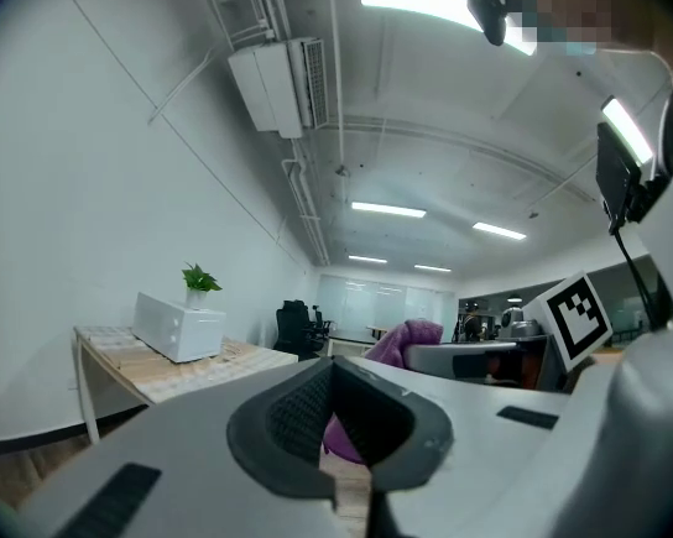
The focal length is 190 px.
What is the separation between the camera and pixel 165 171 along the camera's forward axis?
0.963 meters

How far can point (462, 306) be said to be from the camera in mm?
5870

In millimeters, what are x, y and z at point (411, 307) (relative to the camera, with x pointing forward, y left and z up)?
(5933, -2486, -1272)

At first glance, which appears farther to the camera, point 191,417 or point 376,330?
point 376,330

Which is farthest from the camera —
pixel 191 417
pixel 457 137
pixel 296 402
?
pixel 457 137

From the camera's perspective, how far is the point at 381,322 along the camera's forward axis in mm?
5770

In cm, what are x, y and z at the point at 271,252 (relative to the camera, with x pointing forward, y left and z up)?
(312.0, 112.5, 28.1)

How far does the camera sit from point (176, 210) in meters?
1.160

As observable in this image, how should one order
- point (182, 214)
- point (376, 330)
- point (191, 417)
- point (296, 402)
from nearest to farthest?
point (191, 417)
point (296, 402)
point (182, 214)
point (376, 330)

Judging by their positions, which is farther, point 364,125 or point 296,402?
point 364,125

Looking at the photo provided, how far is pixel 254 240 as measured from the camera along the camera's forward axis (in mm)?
2506

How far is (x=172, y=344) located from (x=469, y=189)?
453.6cm

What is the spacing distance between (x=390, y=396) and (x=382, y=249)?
6450 mm

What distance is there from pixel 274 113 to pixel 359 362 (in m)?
2.235

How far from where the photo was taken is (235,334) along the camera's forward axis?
7.481 ft

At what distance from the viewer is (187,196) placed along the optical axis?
48.73 inches

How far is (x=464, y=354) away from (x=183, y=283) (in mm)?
1895

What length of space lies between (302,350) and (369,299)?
3.711 metres

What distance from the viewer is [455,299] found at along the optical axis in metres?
5.985

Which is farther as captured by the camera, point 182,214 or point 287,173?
point 287,173

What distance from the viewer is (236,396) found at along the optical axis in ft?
0.205

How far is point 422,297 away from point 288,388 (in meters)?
6.694

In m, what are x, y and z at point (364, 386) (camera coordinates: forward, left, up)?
(0.080, -0.014, -0.056)
